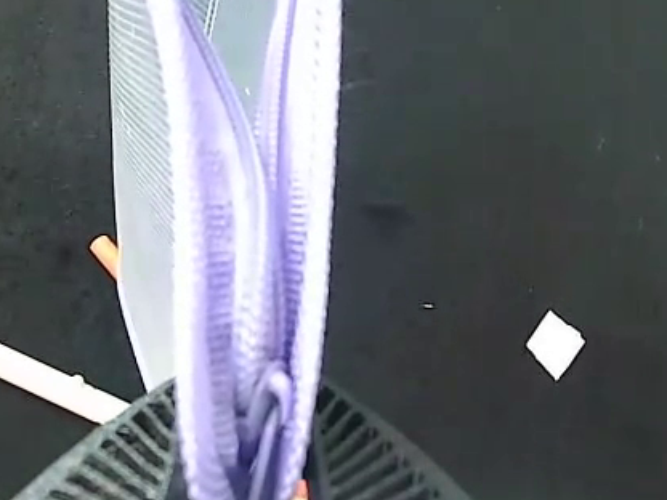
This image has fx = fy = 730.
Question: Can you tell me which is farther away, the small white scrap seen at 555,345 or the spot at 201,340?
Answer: small white scrap seen at 555,345

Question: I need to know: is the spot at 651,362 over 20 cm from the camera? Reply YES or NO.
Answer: YES

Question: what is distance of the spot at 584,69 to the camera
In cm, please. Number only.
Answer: 36.7

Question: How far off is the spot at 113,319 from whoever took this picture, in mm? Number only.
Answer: 302

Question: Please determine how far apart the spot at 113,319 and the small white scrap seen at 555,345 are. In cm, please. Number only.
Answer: 19.2

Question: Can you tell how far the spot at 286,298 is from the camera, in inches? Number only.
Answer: 4.3

